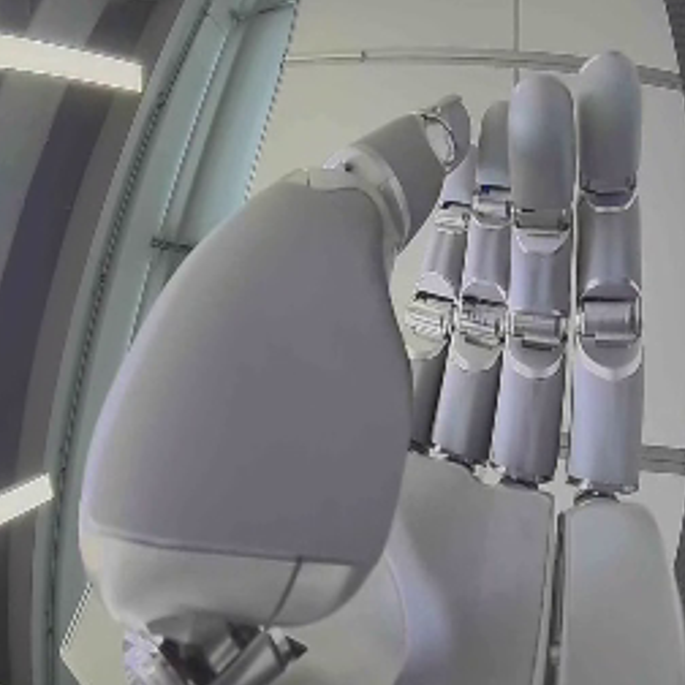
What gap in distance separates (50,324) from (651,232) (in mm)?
2116

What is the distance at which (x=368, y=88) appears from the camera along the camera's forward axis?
3.591 feet

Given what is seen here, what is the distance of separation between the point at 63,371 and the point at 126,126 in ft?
2.839

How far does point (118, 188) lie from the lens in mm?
1343

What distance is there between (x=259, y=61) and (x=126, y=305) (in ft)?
3.973

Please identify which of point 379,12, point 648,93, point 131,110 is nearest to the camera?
point 648,93

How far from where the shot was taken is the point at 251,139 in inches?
63.42

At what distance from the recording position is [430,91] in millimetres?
1004

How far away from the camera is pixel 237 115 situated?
168.2cm

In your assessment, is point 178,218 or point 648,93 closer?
point 648,93

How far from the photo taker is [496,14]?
3.097ft

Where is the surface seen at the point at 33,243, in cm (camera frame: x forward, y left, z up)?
(123.8, 131.0, 25.7)

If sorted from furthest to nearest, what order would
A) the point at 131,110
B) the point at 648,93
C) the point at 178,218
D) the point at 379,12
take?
the point at 178,218 → the point at 131,110 → the point at 379,12 → the point at 648,93

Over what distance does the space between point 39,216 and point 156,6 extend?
110.1 cm

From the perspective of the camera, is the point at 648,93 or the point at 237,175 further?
the point at 237,175

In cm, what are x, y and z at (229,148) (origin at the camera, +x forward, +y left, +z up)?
(166.1, 56.8, 74.6)

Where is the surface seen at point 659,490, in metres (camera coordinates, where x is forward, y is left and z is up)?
(0.735, -0.790, -0.354)

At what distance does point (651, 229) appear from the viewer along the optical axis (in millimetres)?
787

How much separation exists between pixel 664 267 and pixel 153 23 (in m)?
2.345

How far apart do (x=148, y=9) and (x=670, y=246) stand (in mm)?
2484

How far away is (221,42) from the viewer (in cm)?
177.9

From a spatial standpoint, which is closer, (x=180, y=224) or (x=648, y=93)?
(x=648, y=93)

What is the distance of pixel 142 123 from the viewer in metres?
1.423
